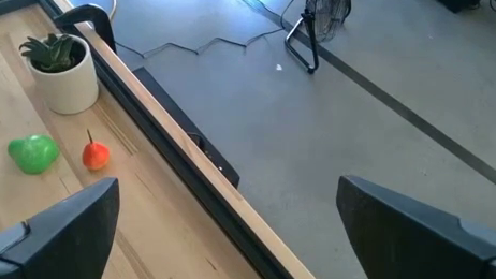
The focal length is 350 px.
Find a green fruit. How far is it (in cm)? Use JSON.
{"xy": [34, 150], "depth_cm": 40.2}
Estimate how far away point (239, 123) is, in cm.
156.8
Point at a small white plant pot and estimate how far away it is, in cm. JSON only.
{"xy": [68, 89], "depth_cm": 42.7}
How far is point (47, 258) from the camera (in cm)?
6.4
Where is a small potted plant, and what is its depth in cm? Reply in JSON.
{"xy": [58, 54], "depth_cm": 42.1}
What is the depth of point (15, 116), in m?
0.46
